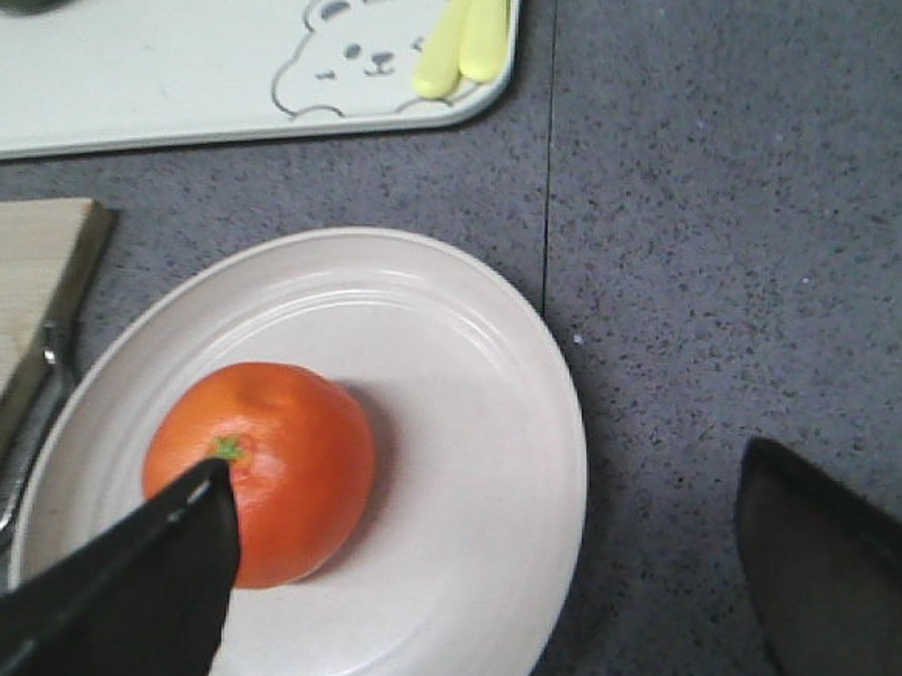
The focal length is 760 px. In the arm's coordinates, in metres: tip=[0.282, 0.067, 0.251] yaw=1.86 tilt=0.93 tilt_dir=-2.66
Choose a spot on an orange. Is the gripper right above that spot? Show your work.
Orange: pixel (291, 432)
Where the gripper would land: (624, 634)
Offset right in the picture ≈ -0.086 m
Offset up in the picture ≈ 0.053 m
Picture right, in the arm's axes = (cos(yaw), sin(yaw)) = (cos(1.86), sin(1.86)) = (-0.285, 0.958)
Picture up, in the arm's axes = (-sin(yaw), cos(yaw)) = (-0.958, -0.285)
Move = offset right × picture right + offset up × picture up = -0.086 × (-0.285, 0.958) + 0.053 × (-0.958, -0.285) = (-0.026, -0.097) m
Goal = tip + move = (0.282, 0.067) + (-0.026, -0.097) = (0.256, -0.030) m
Length of the move = √((-0.026)² + (-0.097)²) = 0.100 m
Lined up (within 0.02 m)? 0.100 ≥ 0.02, so no
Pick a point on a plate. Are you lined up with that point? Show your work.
Plate: pixel (446, 587)
Where the gripper would land: (624, 634)
Offset right in the picture ≈ -0.055 m
Offset up in the picture ≈ 0.016 m
Picture right, in the arm's axes = (cos(yaw), sin(yaw)) = (cos(1.86), sin(1.86)) = (-0.285, 0.958)
Picture up, in the arm's axes = (-sin(yaw), cos(yaw)) = (-0.958, -0.285)
Move = offset right × picture right + offset up × picture up = -0.055 × (-0.285, 0.958) + 0.016 × (-0.958, -0.285) = (0.000, -0.057) m
Goal = tip + move = (0.282, 0.067) + (0.000, -0.057) = (0.282, 0.010) m
Length of the move = √(0.000² + (-0.057)²) = 0.057 m
Lined up (within 0.02 m)? 0.057 ≥ 0.02, so no
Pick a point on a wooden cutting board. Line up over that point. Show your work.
Wooden cutting board: pixel (47, 242)
Where the gripper would land: (624, 634)
Offset right in the picture ≈ -0.240 m
Offset up in the picture ≈ 0.175 m
Picture right, in the arm's axes = (cos(yaw), sin(yaw)) = (cos(1.86), sin(1.86)) = (-0.285, 0.958)
Picture up, in the arm's axes = (-sin(yaw), cos(yaw)) = (-0.958, -0.285)
Move = offset right × picture right + offset up × picture up = -0.240 × (-0.285, 0.958) + 0.175 × (-0.958, -0.285) = (-0.099, -0.280) m
Goal = tip + move = (0.282, 0.067) + (-0.099, -0.280) = (0.183, -0.213) m
Length of the move = √((-0.099)² + (-0.280)²) = 0.297 m
Already lined up (within 0.02 m)? 0.297 ≥ 0.02, so no
